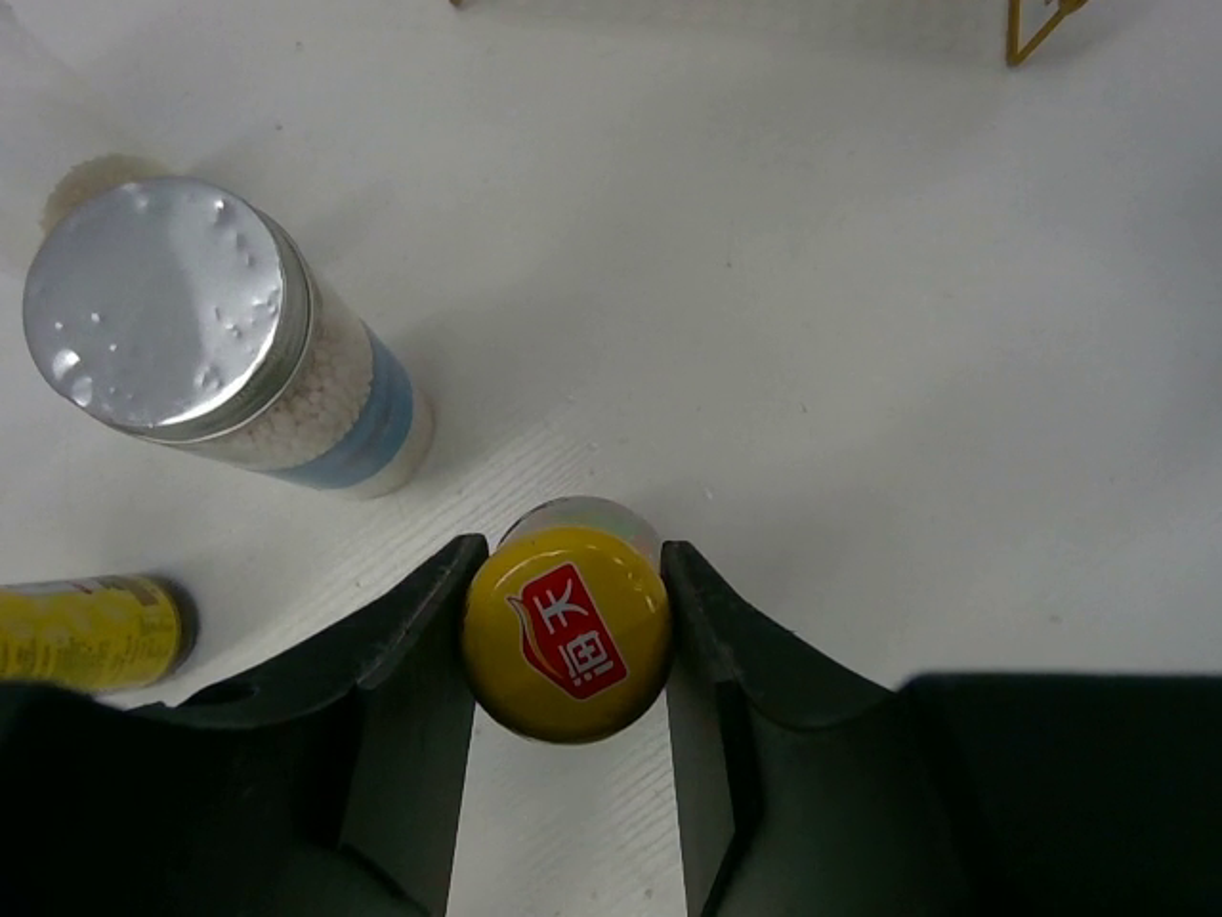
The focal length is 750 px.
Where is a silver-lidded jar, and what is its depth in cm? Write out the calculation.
Pixel: (180, 319)
Endpoints: (197, 453), (274, 223)
Apparent span = sqrt((274 - 197)^2 + (453 - 223)^2) = 243 px
True span: about 5.4 cm
Depth = focal length * true span / apparent span = 750 * 5.4 / 243 = 16.7 cm
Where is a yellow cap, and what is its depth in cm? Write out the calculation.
Pixel: (566, 625)
Endpoints: (567, 528), (567, 742)
Apparent span = 742 - 528 = 214 px
True span: about 3.1 cm
Depth = focal length * true span / apparent span = 750 * 3.1 / 214 = 10.9 cm
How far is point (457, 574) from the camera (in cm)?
12.1
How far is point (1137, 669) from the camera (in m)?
0.299
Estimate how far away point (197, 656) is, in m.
0.287
